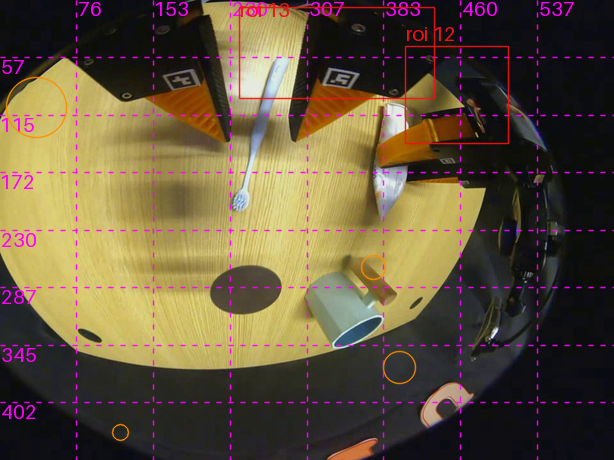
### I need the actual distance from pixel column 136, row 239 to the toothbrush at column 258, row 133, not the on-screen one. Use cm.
roughly 17.3 cm

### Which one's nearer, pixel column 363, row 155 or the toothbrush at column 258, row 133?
the toothbrush at column 258, row 133

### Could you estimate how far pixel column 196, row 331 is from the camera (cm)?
roughly 25.1 cm

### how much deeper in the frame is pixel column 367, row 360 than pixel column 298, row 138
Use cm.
roughly 30.7 cm

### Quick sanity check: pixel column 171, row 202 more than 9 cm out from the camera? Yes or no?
yes

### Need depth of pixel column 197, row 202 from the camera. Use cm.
roughly 17.2 cm

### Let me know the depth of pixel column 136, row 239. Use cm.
roughly 15.7 cm

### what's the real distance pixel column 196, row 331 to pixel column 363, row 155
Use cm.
roughly 36.6 cm

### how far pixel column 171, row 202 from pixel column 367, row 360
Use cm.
roughly 61.3 cm

